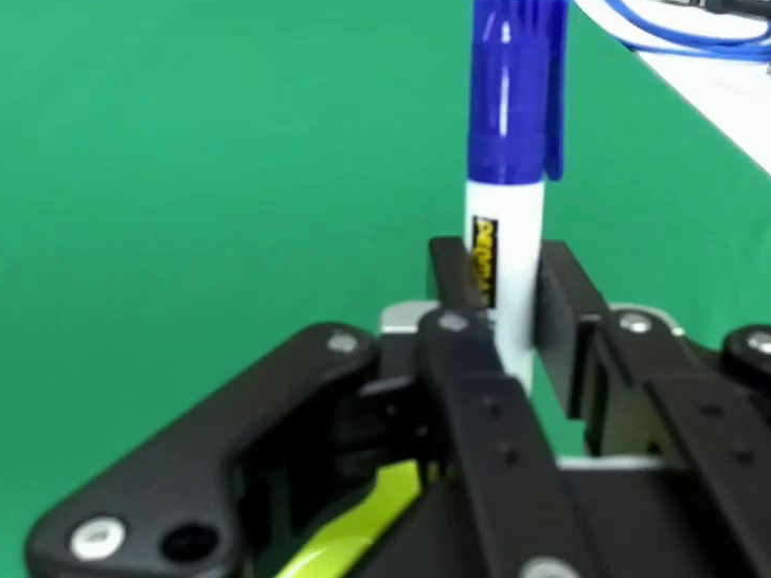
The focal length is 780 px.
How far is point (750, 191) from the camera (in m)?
0.47
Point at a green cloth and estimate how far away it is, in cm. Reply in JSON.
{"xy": [75, 113], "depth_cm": 49.1}
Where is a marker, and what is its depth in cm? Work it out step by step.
Pixel: (517, 18)
Opposite edges: (466, 190), (544, 193)
Apparent size = √((544 − 466)² + (193 − 190)²) = 78 px
Actual size ≈ 1.6 cm
Depth = focal length × actual size / apparent size = 780 × 1.6 / 78 = 16.0 cm
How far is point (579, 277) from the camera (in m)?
0.15
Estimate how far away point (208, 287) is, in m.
0.38
